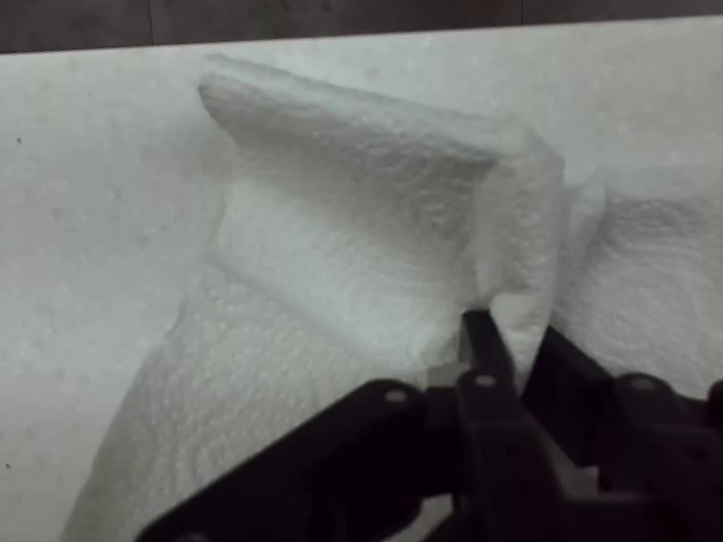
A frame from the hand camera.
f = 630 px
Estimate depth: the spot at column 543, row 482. 0.09 metres
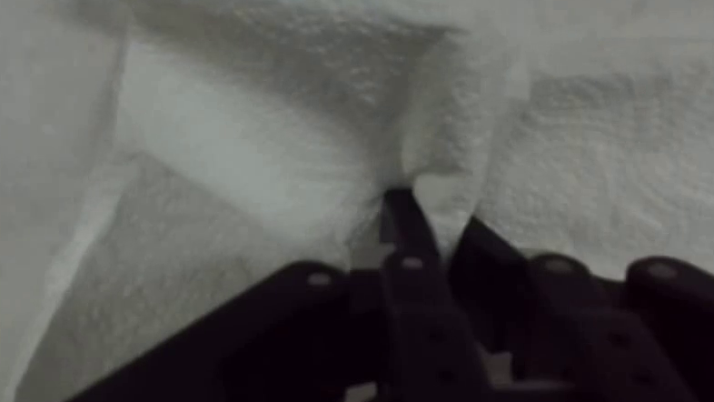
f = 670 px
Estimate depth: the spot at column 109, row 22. 0.15 metres
